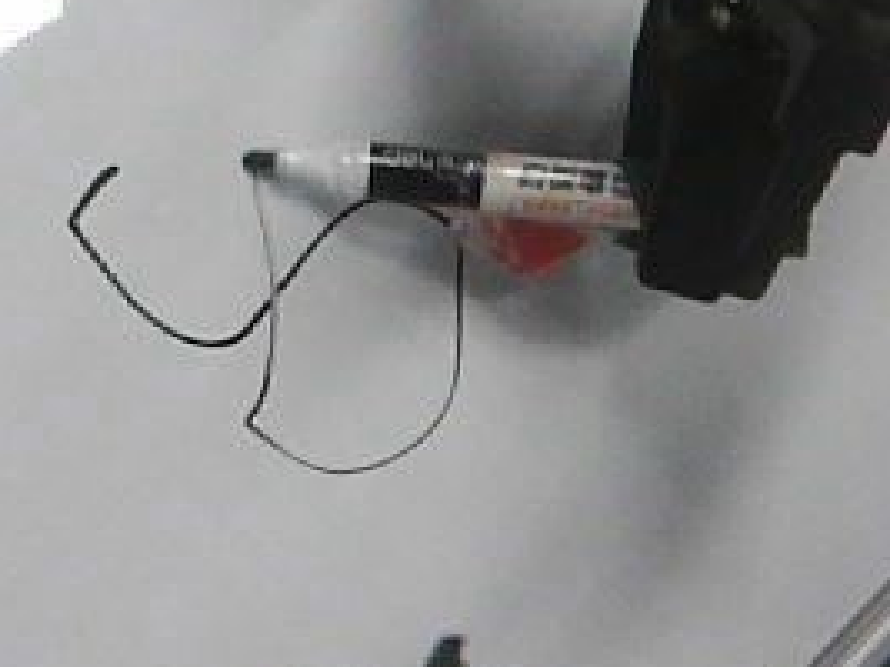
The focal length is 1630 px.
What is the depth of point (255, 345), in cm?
39.8
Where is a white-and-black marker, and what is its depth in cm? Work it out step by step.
Location: (585, 195)
Edges: (244, 156), (632, 199)
Apparent size = √((632 − 244)² + (199 − 156)²) = 390 px
Physical size ≈ 9.5 cm
Distance = focal length × physical size / apparent size = 1630 × 9.5 / 390 = 39.7 cm
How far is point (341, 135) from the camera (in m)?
0.41
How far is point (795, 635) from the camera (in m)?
0.47
